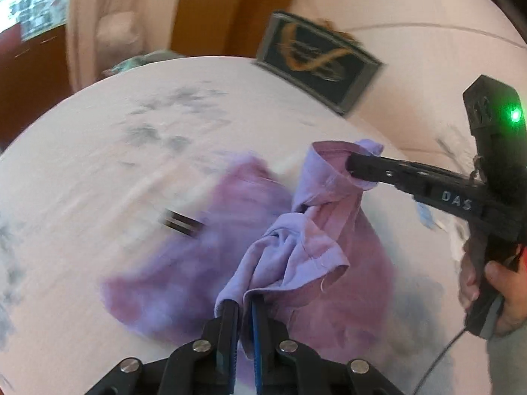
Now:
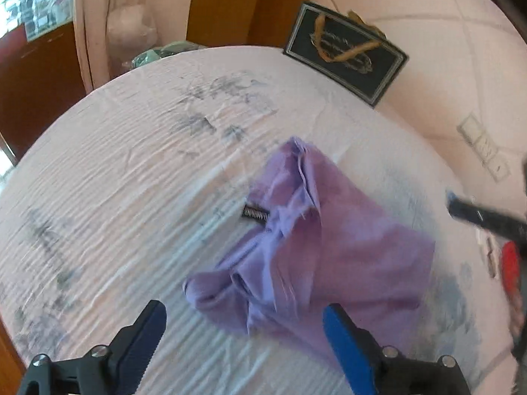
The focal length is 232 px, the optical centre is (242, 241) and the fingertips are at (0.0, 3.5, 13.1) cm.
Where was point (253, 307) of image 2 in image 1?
[162, 313]
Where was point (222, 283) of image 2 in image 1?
[135, 289]
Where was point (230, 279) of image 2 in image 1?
[142, 286]
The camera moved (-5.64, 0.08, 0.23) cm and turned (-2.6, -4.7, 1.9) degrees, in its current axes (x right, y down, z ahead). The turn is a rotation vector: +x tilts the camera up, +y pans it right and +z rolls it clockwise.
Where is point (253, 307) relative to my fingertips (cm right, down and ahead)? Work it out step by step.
In image 1: (162, 313)
Lens distortion: too large to triangulate
Depth ~ 18.6 cm
Right of the camera = (x - centre x) * depth / focal length = (253 - 242) * 18.6 / 232 = 0.9 cm
Down from the camera = (y - centre y) * depth / focal length = (307 - 241) * 18.6 / 232 = 5.3 cm
From the fingertips = (right, down, depth) - fingertips = (0.9, 5.3, 18.6) - (0.0, 3.5, 13.1) = (0.9, 1.8, 5.5) cm
Between the fingers? no
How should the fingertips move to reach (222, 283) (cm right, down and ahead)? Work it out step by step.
In image 1: (135, 289)
Lens distortion: too large to triangulate
Depth ~ 19.1 cm
Right of the camera = (x - centre x) * depth / focal length = (222 - 242) * 19.1 / 232 = -1.6 cm
Down from the camera = (y - centre y) * depth / focal length = (283 - 241) * 19.1 / 232 = 3.5 cm
From the fingertips = (right, down, depth) - fingertips = (-1.6, 3.5, 19.1) - (0.0, 3.5, 13.1) = (-1.6, 0.0, 6.0) cm
Between the fingers? no
